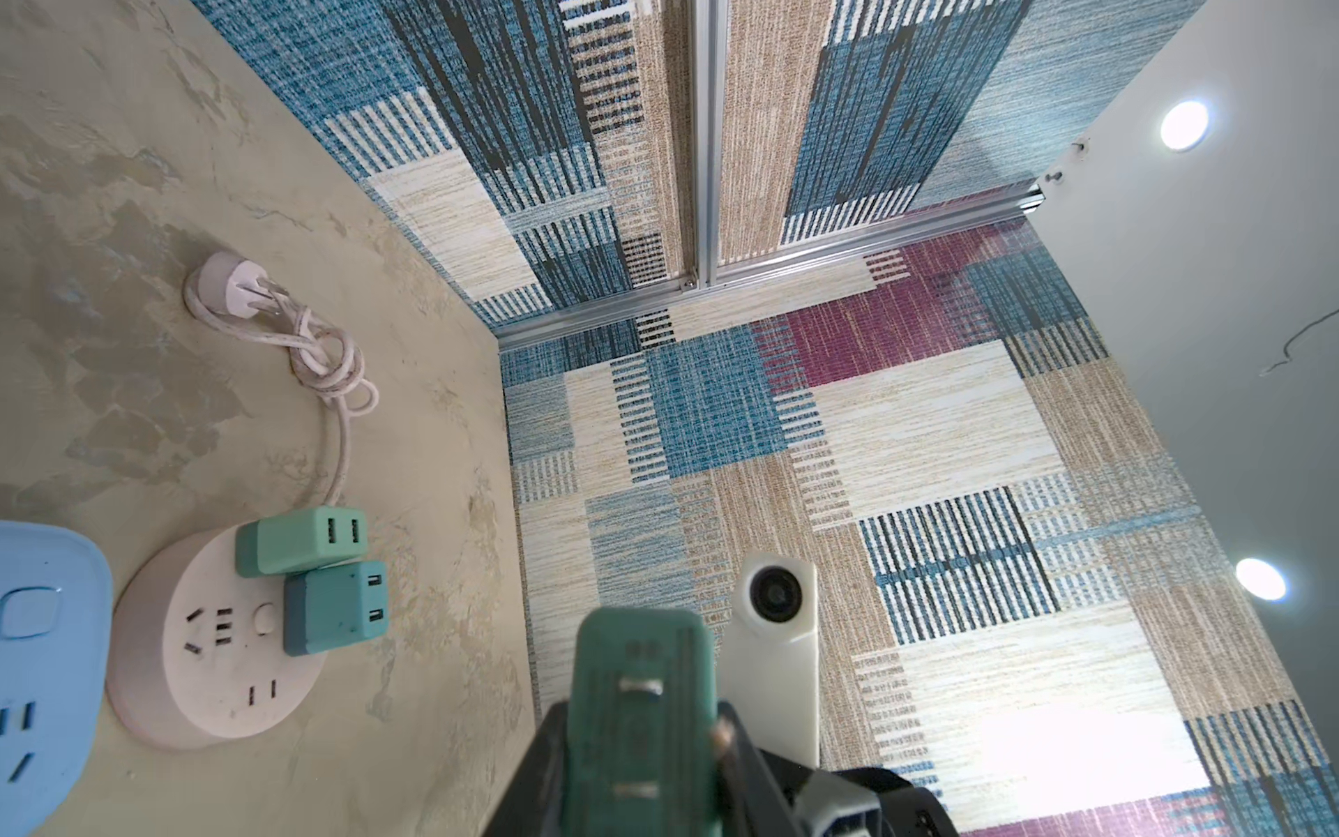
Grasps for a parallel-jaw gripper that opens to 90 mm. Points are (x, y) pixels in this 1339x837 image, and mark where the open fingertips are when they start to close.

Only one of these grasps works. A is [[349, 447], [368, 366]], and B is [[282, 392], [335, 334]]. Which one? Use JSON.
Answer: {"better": "B", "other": "slips"}

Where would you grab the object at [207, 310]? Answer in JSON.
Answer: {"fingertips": [[306, 409], [315, 299]]}

